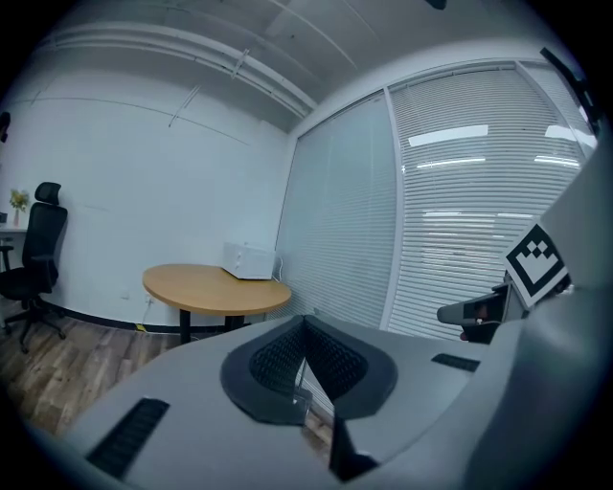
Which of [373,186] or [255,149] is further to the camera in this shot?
[255,149]

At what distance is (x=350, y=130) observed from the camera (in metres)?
0.901

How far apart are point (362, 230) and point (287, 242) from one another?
0.683m

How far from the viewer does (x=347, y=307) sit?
2.474 ft

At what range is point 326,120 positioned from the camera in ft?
3.612

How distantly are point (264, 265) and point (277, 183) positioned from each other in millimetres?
1001

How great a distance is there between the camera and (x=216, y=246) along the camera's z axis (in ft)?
4.104

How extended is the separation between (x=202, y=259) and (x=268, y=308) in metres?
0.977

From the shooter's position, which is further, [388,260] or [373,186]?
[373,186]

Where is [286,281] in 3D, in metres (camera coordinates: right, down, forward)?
(-0.161, 0.307, 1.187)

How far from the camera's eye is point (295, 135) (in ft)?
4.789

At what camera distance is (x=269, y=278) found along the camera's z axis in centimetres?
113.2

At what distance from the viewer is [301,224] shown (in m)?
1.154

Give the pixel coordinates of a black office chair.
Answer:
[34, 259]

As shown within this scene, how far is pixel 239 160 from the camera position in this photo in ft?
4.291

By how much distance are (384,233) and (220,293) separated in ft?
2.886

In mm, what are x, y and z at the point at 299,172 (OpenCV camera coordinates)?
(-64, -699, 1290)

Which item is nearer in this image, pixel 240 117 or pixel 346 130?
pixel 346 130
